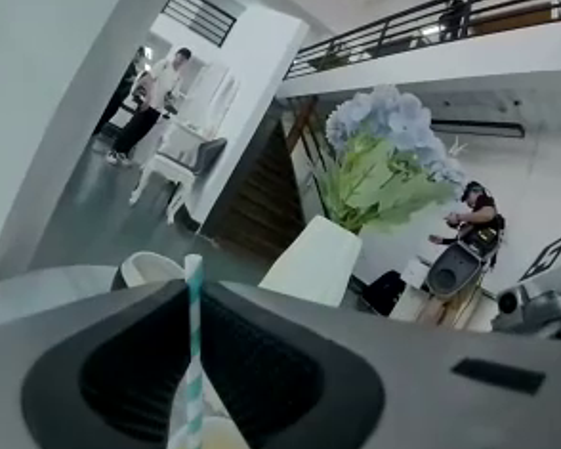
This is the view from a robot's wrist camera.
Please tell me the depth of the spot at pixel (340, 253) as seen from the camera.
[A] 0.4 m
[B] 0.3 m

B

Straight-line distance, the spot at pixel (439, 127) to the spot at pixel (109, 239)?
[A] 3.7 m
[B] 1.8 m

A

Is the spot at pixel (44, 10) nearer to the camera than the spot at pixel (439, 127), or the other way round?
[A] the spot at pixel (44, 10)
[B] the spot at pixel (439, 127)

A

